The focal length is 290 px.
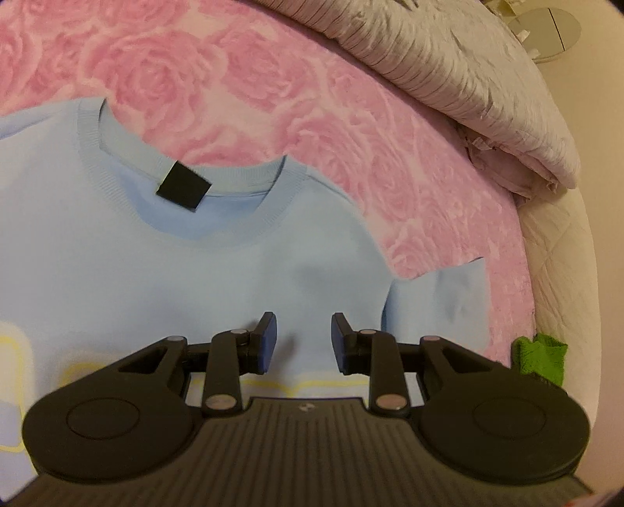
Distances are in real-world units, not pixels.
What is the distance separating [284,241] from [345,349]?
129 millimetres

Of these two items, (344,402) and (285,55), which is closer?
(344,402)

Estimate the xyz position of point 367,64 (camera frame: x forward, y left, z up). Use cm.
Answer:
(38.3, -9.8, 29.5)

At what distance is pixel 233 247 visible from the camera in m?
0.203

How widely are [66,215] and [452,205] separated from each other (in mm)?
512

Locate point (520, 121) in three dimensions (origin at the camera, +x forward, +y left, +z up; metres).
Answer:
(0.430, -0.440, 0.265)

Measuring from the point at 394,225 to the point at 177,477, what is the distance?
33.5 cm

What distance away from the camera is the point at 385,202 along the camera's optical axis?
1.099ft

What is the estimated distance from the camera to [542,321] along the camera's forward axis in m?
0.680

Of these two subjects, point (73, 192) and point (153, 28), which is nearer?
point (73, 192)

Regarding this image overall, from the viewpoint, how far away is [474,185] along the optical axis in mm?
552

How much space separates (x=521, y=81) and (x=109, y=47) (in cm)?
79.1

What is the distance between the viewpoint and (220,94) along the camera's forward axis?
23.1cm

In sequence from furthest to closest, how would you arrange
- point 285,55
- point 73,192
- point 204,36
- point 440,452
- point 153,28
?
point 285,55
point 204,36
point 153,28
point 73,192
point 440,452

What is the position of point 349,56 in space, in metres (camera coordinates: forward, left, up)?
(0.372, -0.069, 0.300)

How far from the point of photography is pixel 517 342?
52.9cm

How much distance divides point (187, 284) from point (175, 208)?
0.177 feet

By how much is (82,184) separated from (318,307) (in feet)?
0.650

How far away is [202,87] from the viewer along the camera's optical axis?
0.222 meters

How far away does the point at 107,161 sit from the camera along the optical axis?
15.7 cm

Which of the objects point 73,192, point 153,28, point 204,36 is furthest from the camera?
point 204,36

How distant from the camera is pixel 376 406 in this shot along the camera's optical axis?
2.37 inches

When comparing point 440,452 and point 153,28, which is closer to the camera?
point 440,452
